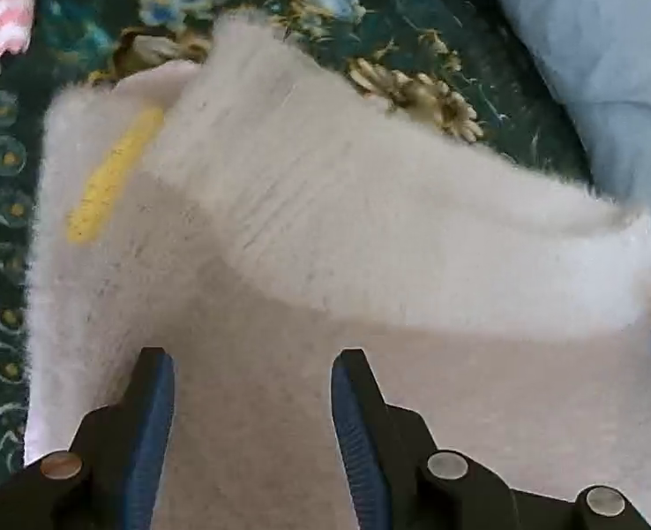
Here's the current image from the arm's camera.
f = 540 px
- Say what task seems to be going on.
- Possibly handling or folding a cloth.
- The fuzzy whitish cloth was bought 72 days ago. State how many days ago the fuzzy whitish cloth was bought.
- The fuzzy whitish cloth was bought 72 days ago.
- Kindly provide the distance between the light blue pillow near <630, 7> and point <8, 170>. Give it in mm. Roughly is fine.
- 617 mm
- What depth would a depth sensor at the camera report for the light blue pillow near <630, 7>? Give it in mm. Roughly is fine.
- 491 mm
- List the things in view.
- Fuzzy whitish cloth with a yellow strip, dark green floral fabric, light blue fabric item, small pink-and-white item, black-and-blue gripper jaws.
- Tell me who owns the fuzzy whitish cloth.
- Can't tell from the photo.
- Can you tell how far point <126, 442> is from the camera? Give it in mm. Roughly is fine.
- 80 mm
